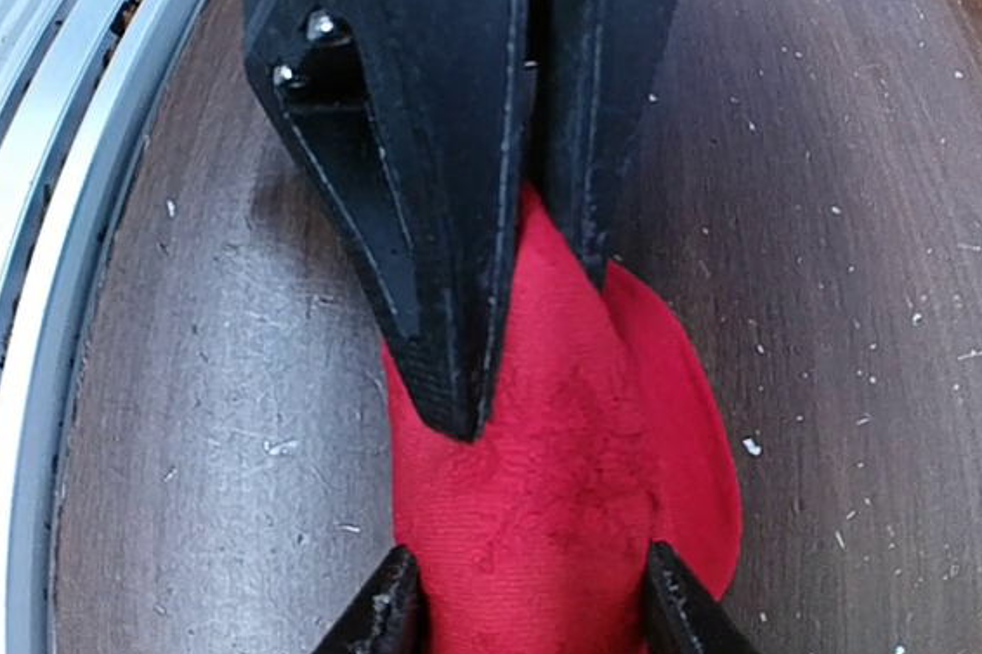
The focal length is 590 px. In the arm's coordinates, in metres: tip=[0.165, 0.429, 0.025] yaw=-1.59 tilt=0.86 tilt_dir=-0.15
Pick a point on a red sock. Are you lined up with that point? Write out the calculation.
Red sock: pixel (549, 488)
Going straight down, the gripper lands at: (530, 572)
Error right in the picture ≈ -0.001 m
Error up in the picture ≈ 0.014 m
Picture right, in the arm's axes = (cos(yaw), sin(yaw)) = (cos(-1.59), sin(-1.59)) = (-0.019, -1.000)
Picture up, in the arm's axes = (-sin(yaw), cos(yaw)) = (1.000, -0.019)
Move = error right · picture right + error up · picture up = -0.001 · (-0.019, -1.000) + 0.014 · (1.000, -0.019) = (0.014, 0.001) m
New position = tip + move = (0.165, 0.429) + (0.014, 0.001) = (0.179, 0.430) m
Length of the move = √(0.014² + 0.001²) = 0.014 m
Lined up (within 0.02 m)? 0.014 < 0.02, so yes
